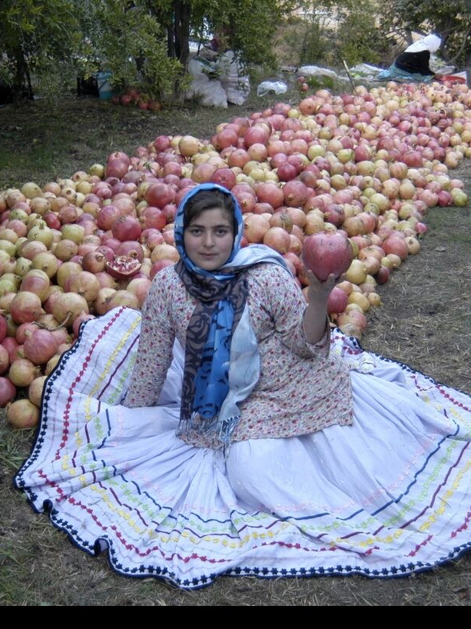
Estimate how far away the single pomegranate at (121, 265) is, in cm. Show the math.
Edges: (105, 268), (141, 266)
True span ≈ 21.7 cm
Span in the image = sqrt((141 - 105)^2 + (268 - 266)^2) = 36 px
Focal length ≈ 650 px
Depth = focal length * true span / span in the image = 650 * 21.7 / 36 = 391.8 cm
